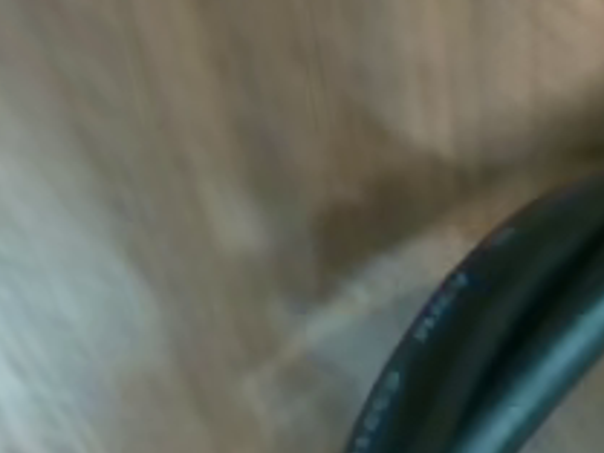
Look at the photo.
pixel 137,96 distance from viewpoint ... 8.2cm
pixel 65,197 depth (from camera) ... 8.7cm
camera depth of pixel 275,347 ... 10.5cm
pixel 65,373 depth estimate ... 10.2cm
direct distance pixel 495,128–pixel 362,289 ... 2.3cm
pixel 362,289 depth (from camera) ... 10.1cm
